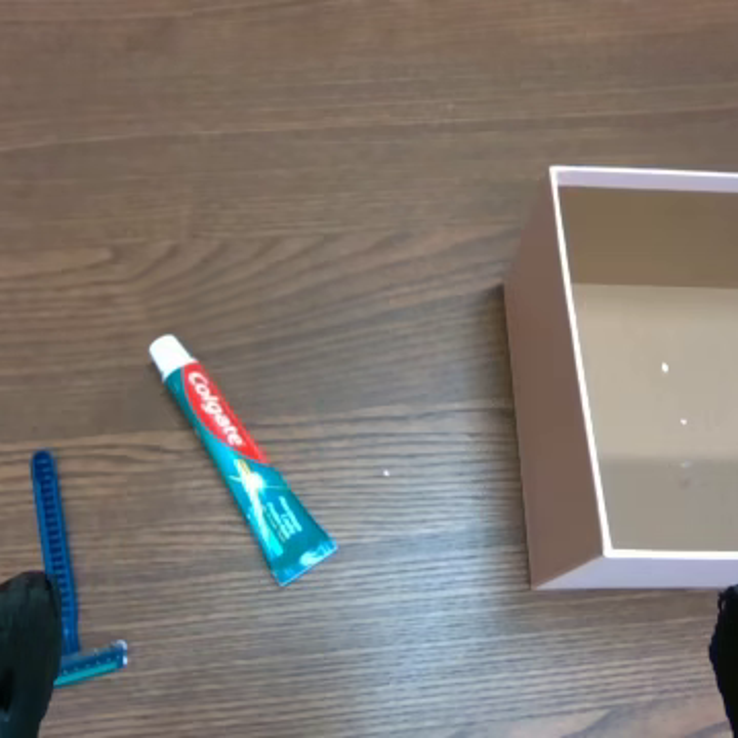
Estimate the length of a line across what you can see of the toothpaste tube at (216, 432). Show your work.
Real span ~ 14.4 cm
Edge pixels: (154, 343), (308, 566)
Span in the image = sqrt((308 - 154)**2 + (566 - 343)**2) = 271 px
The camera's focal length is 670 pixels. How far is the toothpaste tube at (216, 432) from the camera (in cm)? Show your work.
Distance = focal length * real span / span in the image = 670 * 14.4 / 271 = 35.6 cm
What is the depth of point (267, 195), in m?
0.428
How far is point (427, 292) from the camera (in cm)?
40.5
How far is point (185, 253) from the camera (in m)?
0.406
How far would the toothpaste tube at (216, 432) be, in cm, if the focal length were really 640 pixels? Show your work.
Distance = focal length * real span / span in the image = 640 * 14.4 / 271 = 34.0 cm
